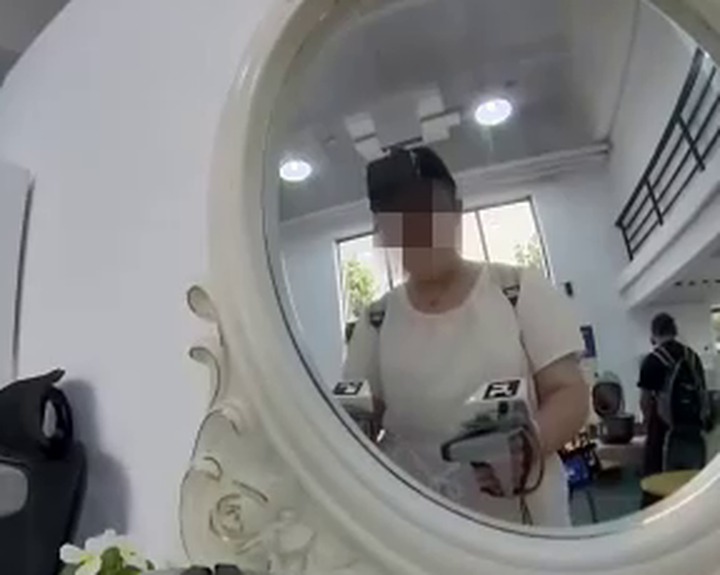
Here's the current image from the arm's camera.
### Please report the distance between the lens and the point at (376, 243).
36.1 centimeters

### how far the point at (376, 243) from the point at (241, 76)
25.2 centimeters

### Which of the point at (518, 561) and the point at (266, 91) is the camera farther from?
the point at (266, 91)

### depth from camera for the point at (373, 68)
41.4 centimeters

